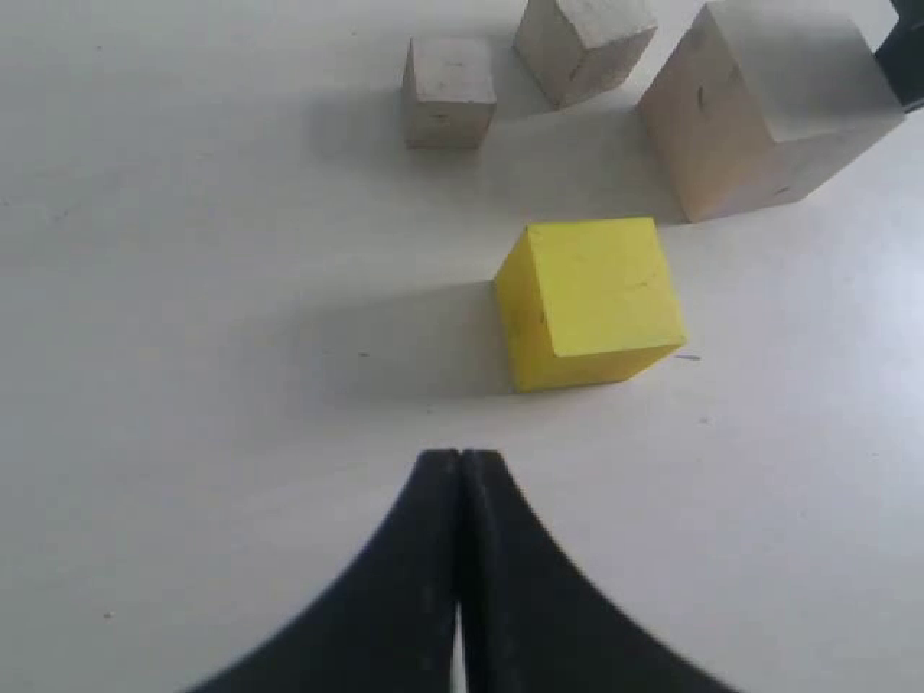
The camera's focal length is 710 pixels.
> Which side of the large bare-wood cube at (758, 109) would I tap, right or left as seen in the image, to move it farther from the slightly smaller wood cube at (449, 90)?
left
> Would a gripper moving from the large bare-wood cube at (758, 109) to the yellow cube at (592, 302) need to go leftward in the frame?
yes
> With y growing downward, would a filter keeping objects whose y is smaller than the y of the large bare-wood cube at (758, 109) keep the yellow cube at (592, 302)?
no
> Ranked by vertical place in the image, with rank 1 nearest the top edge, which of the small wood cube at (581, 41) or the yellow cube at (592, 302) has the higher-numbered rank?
the yellow cube
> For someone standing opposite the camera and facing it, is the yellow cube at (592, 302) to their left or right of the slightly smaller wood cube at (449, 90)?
left
